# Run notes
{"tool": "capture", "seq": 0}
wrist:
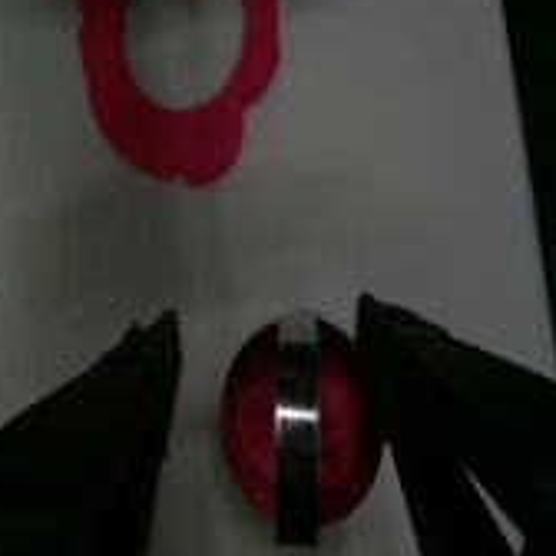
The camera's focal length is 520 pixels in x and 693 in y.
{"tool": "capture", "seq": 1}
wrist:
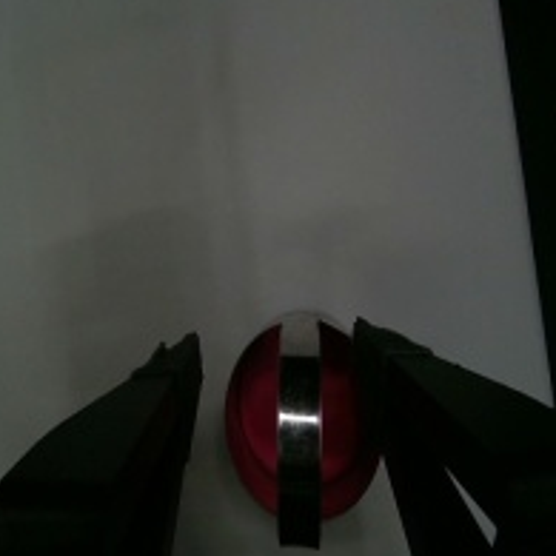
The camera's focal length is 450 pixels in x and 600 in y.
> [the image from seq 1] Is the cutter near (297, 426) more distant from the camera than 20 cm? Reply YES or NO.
NO
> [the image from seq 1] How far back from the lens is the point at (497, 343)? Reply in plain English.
Relative to the camera, the point at (497, 343) sits at a depth of 17.2 cm.
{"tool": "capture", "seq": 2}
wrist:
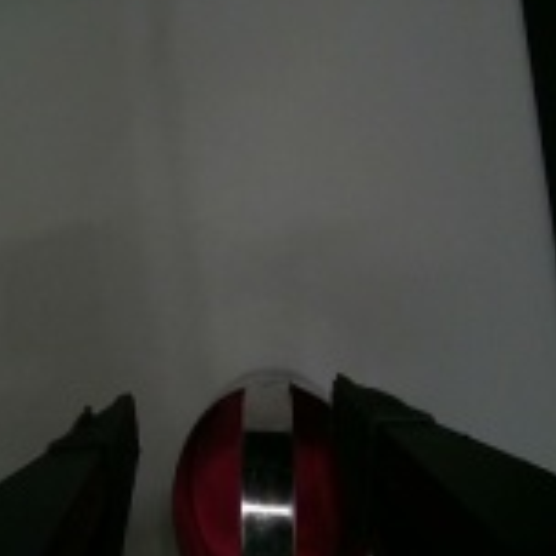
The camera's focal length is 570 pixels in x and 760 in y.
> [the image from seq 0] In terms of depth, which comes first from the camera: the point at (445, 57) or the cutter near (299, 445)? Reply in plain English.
In the depth comparison of the point at (445, 57) and the cutter near (299, 445), the closer one is the cutter near (299, 445).
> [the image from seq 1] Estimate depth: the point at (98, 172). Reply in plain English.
The camera's distance to the point at (98, 172) comes out to 17.7 cm.
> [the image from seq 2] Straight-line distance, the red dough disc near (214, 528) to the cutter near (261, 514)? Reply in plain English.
The red dough disc near (214, 528) and the cutter near (261, 514) are 5.3 cm apart.
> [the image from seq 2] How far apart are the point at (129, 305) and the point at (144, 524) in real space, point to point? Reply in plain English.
The 3D distance between the point at (129, 305) and the point at (144, 524) comes to 5.2 cm.
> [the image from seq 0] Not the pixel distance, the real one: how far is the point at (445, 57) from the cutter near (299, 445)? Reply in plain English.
In the real scene, the point at (445, 57) and the cutter near (299, 445) are separated by 12.5 cm, point to point.
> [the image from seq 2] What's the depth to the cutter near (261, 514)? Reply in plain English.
Measured from the camera, the cutter near (261, 514) is 11.7 cm away.
